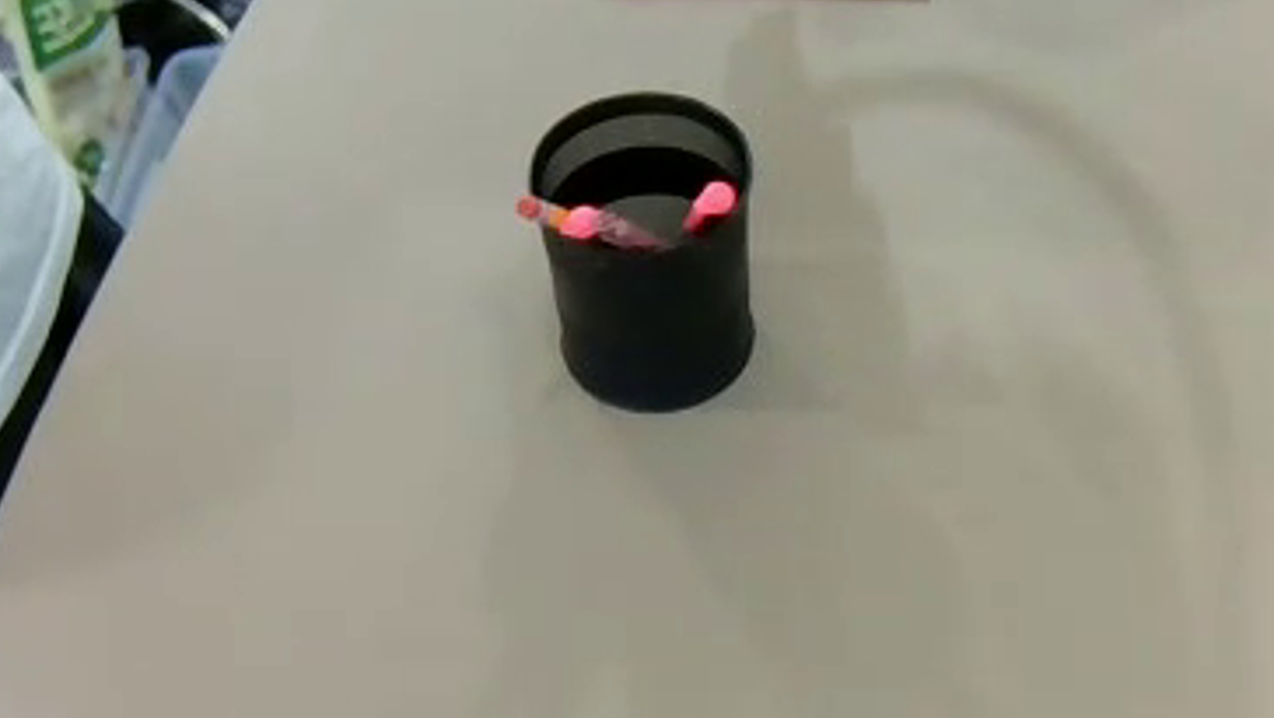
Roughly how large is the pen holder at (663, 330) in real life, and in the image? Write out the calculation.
Actual size: about 12.4 cm
Opposite edges: (638, 95), (645, 407)
Apparent size = sqrt((645 - 638)^2 + (407 - 95)^2) = 312 px
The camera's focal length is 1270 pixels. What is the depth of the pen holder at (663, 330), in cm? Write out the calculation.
Depth = focal length * actual size / apparent size = 1270 * 12.4 / 312 = 50.5 cm
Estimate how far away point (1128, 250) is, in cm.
54.3
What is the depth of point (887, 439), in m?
0.505
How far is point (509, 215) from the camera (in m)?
0.579
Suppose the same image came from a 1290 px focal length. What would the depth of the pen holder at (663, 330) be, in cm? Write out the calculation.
Depth = focal length * actual size / apparent size = 1290 * 12.4 / 312 = 51.3 cm
